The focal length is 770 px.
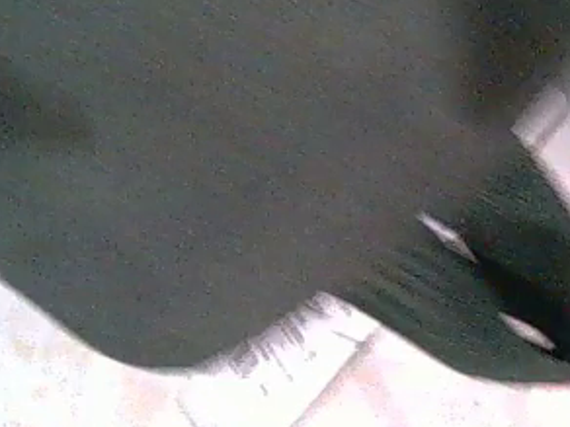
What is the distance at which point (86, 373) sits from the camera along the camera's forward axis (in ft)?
1.48

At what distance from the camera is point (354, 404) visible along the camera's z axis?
1.088 ft

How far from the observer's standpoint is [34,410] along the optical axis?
47.3cm

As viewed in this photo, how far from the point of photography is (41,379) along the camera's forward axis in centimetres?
47.6

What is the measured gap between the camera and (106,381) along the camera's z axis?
43.9 cm

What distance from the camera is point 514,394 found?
0.28 metres

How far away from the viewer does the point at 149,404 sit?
1.354 ft

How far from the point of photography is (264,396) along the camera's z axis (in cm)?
36.5
